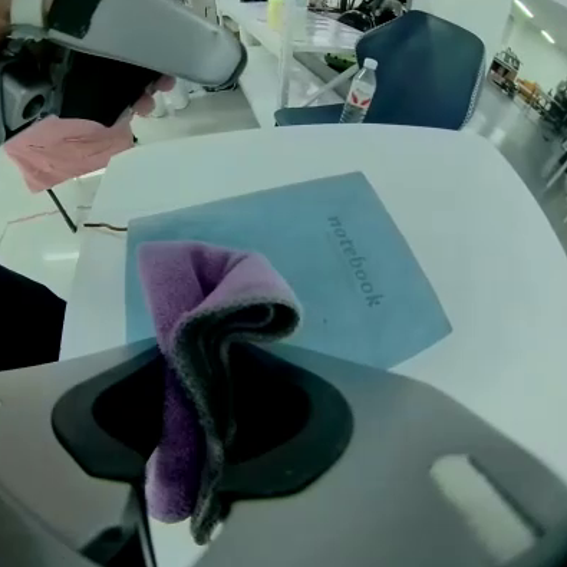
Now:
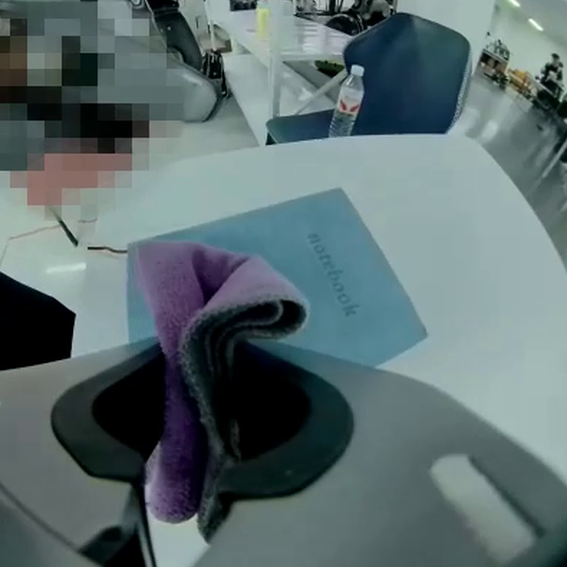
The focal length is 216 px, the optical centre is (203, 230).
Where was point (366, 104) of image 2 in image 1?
[378, 98]
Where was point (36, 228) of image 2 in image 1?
[35, 213]
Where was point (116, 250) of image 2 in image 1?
[116, 227]
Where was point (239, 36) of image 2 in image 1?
[249, 26]
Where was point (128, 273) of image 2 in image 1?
[127, 252]
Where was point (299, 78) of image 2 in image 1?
[307, 72]
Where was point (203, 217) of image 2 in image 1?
[212, 195]
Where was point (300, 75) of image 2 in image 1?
[309, 69]
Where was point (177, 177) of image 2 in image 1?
[184, 153]
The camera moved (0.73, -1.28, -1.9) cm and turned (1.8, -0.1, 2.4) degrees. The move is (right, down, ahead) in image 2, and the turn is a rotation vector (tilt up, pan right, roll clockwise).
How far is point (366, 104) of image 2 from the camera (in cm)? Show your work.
In image 1: (378, 98)
Lens distortion: too large to triangulate
Depth ≈ 53.7 cm
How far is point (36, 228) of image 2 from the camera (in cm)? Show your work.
In image 1: (35, 213)
Lens distortion: too large to triangulate
Depth ≈ 124.0 cm
